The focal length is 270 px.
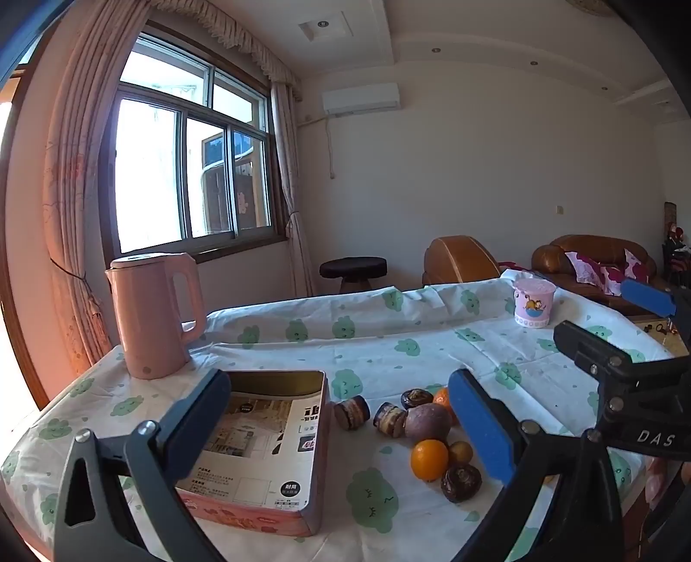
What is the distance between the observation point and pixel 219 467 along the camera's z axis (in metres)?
0.21

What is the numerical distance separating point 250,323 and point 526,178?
2.84 m

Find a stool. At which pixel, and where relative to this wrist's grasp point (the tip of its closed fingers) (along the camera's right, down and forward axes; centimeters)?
[353,272], offset (12.7, -22.8, 202.5)

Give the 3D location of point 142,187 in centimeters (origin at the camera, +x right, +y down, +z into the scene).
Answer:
(-102.1, -56.3, 101.2)

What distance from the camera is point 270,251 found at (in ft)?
7.16

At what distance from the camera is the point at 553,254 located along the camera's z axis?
5.997 ft

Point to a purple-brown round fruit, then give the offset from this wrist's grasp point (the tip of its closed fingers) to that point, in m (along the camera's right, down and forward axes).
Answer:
[427, 422], offset (0.084, 0.084, 0.088)

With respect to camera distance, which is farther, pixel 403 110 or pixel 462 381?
pixel 403 110

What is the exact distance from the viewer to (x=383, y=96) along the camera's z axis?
79.04 inches

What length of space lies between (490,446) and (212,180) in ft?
6.57

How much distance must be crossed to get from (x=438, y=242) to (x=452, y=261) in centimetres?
30.1

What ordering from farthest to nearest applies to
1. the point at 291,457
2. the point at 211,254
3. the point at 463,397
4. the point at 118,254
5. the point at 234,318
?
the point at 211,254
the point at 118,254
the point at 234,318
the point at 291,457
the point at 463,397

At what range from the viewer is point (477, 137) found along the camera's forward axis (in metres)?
2.01

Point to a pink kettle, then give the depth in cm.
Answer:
(153, 315), 37.6 cm

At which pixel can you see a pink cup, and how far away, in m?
(533, 307), 0.421 m

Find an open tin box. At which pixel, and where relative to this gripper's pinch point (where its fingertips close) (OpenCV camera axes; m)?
(268, 437), offset (-0.078, 0.125, 0.131)

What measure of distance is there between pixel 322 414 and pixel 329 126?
2.81m

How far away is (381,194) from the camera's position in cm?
243.0

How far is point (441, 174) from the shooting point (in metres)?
2.23

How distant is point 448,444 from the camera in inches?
8.56

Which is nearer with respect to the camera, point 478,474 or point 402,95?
point 478,474

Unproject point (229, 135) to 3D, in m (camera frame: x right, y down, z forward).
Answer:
(-0.826, -1.211, 1.614)
